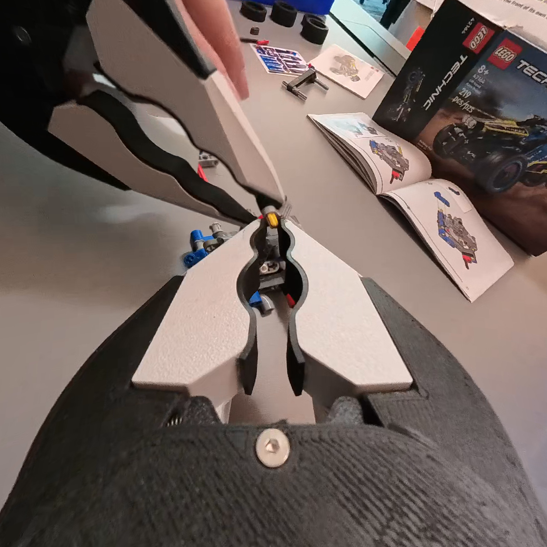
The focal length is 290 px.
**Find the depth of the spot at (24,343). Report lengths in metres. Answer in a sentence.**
The spot at (24,343) is at a depth of 0.147 metres.

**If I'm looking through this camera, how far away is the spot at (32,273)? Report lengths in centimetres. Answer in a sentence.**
In this image, the depth of the spot at (32,273) is roughly 16.3 centimetres.

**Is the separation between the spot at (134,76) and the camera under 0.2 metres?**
yes

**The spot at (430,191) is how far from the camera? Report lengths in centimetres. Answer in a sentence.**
In camera coordinates, the spot at (430,191) has a depth of 30.5 centimetres.

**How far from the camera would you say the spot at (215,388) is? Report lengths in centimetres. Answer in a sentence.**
In this image, the depth of the spot at (215,388) is roughly 7.0 centimetres.

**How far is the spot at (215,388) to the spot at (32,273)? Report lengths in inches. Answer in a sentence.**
Measured point to point, the spot at (215,388) and the spot at (32,273) are 6.1 inches apart.

